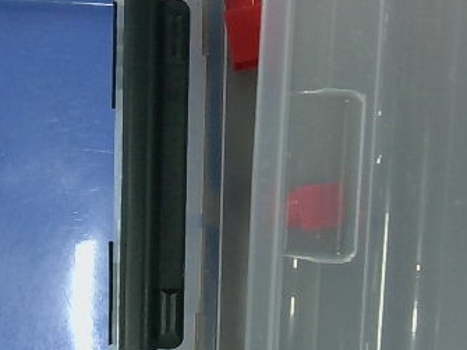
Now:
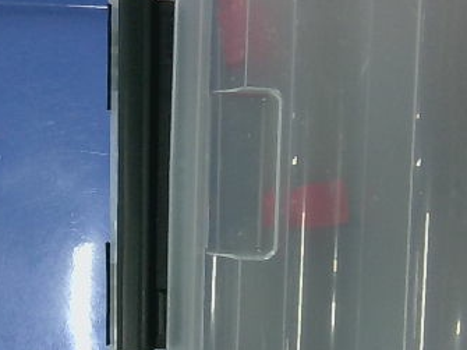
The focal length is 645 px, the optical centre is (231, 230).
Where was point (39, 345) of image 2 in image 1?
[41, 343]
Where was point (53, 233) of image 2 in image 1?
[56, 231]
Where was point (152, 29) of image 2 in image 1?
[158, 28]
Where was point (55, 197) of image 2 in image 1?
[57, 194]
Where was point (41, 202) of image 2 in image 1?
[43, 200]
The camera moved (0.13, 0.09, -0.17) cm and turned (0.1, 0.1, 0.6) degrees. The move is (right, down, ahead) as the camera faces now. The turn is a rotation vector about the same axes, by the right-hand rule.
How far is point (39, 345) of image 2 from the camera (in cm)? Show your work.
Match in image 1: (41, 343)
Lens distortion: small
Without the rotation = (41, 343) rotated by (-0.1, -0.1, -0.6) degrees = (41, 346)
Shift in x = 41 - 39 = 2 px, too small to triangulate
Estimated depth: about 49.9 cm
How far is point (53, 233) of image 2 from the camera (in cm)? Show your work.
Match in image 1: (56, 231)
Lens distortion: small
Without the rotation = (56, 231) rotated by (-0.1, -0.1, -0.6) degrees = (55, 234)
Shift in x = 55 - 53 = 2 px, too small to triangulate
Estimated depth: about 49.3 cm
